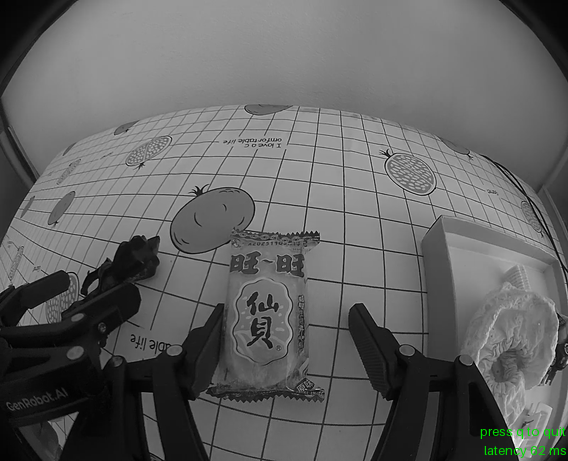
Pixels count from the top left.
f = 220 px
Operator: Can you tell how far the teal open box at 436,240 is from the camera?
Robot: Depth: 123mm.
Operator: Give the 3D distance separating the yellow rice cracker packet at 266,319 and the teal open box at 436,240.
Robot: roughly 119mm
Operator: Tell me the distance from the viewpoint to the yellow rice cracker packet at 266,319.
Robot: Its depth is about 99mm.
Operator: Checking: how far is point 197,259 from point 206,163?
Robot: Estimated: 111mm.
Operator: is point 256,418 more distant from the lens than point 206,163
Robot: No
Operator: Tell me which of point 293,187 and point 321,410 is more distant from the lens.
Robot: Point 293,187, I'd say.
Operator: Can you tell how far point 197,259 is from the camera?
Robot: 144mm or so.
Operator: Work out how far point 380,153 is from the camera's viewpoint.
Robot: Estimated at 207mm.
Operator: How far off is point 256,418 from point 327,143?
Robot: Approximately 248mm.
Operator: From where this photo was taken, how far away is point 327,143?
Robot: Point 327,143 sits about 214mm away.
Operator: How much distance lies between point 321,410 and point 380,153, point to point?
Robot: 239mm or so.
